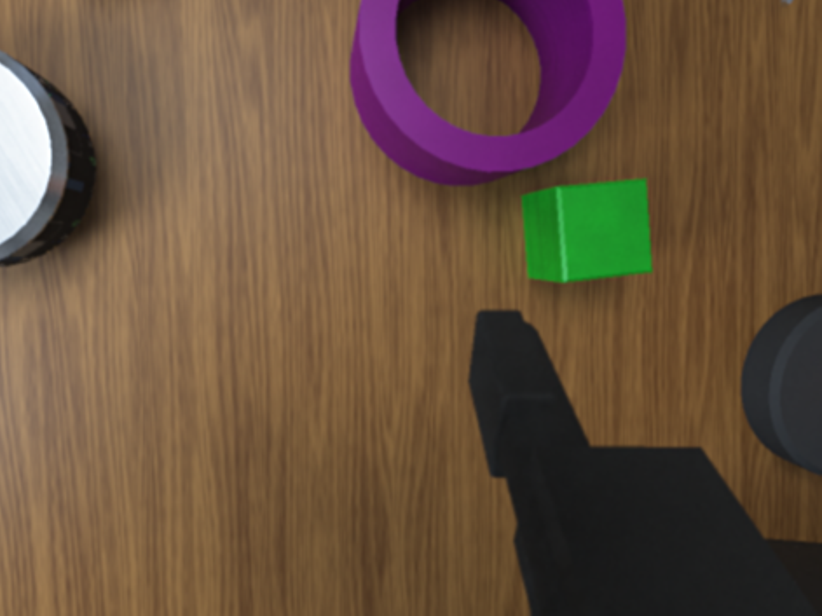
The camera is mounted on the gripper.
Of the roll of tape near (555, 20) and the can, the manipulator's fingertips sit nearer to the can.
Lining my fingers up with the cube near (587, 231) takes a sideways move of 11.7 centimeters right.
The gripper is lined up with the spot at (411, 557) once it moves 4.8 centimeters right and 17.8 centimeters down.
